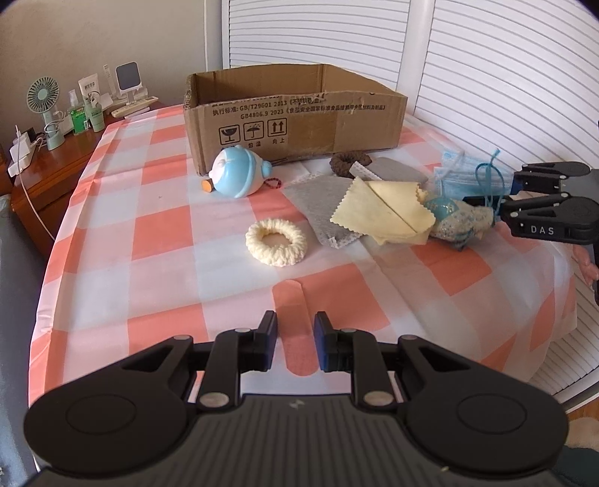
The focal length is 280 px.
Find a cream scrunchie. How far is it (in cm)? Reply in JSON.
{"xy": [279, 256], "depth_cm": 19.5}
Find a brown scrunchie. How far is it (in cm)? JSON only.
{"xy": [341, 161], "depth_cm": 28.4}
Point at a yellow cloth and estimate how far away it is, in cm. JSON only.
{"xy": [383, 210], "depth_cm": 20.7}
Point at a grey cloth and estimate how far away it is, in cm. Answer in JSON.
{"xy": [317, 196], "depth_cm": 23.2}
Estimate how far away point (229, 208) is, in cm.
24.6
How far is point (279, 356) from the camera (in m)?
0.154
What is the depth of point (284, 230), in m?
0.213
